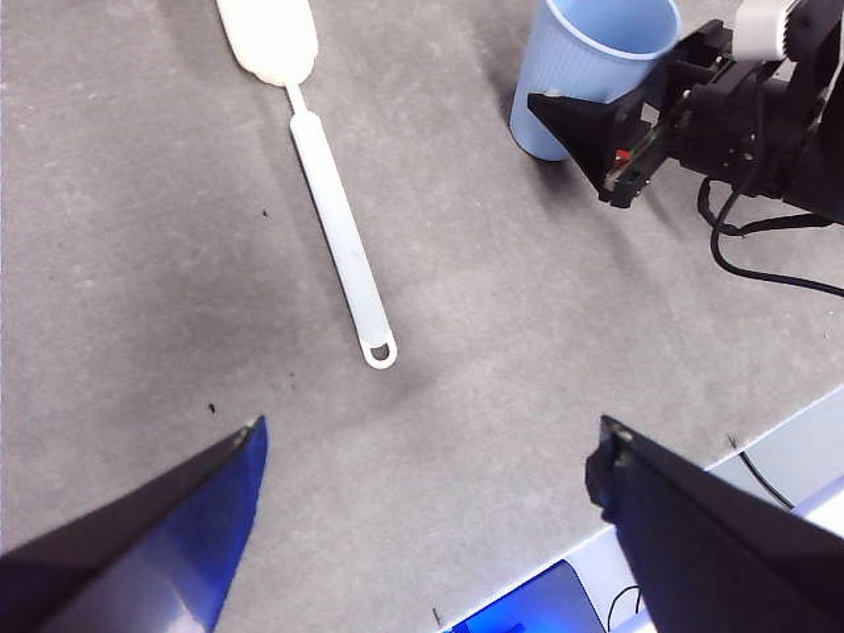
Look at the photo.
Taking error as where the robot ended minus where it should be, in image x increasing rightward: if it should be at the blue ribbed cup but ended at the handle, is the error positive or negative?
negative
Suppose the photo fades out column by column, beginning on the left. Is the blue ribbed cup gone before the middle of the picture?
no
